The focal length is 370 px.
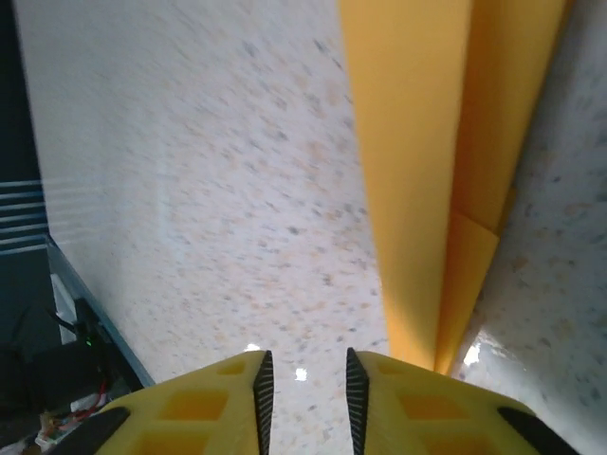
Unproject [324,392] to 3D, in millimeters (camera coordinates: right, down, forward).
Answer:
(8, 66, 152)

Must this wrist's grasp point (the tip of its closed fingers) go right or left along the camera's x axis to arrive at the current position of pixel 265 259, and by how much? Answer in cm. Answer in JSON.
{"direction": "left", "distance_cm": 1.9}

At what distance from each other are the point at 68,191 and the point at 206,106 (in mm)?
346

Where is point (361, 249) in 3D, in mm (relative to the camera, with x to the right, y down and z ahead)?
(19, 6, 124)

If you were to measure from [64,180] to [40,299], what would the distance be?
1.072 ft

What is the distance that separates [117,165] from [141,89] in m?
0.083

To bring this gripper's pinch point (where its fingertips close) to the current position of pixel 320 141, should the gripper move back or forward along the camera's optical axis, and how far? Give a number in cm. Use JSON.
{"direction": "forward", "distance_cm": 3.6}

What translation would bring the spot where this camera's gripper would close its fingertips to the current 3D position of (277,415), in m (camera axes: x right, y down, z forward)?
(-0.015, 0.056, 0.089)

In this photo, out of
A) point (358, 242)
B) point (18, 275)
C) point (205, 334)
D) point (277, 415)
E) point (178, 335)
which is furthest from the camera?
point (18, 275)

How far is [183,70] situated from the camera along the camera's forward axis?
0.189 metres

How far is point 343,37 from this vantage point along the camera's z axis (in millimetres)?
113

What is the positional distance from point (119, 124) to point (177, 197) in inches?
3.86

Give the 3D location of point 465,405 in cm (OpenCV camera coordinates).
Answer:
(2.8, 3.0, 6.4)

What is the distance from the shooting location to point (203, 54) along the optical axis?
0.172m

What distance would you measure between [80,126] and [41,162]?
259mm

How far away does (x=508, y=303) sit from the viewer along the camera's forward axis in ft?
0.303

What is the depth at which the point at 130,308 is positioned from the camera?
1.095 ft

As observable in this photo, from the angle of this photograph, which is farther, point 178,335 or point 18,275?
point 18,275

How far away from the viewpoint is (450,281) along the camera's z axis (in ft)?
0.325

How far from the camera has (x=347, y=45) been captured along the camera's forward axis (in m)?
0.111

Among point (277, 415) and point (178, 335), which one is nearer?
point (277, 415)

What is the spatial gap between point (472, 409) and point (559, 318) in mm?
39

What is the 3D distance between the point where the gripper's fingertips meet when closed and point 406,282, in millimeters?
38

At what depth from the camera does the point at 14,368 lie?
34.8 centimetres

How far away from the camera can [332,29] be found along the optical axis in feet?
0.382

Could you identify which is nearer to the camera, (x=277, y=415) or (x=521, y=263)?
(x=521, y=263)

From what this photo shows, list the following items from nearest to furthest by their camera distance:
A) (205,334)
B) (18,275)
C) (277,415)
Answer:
(277,415), (205,334), (18,275)
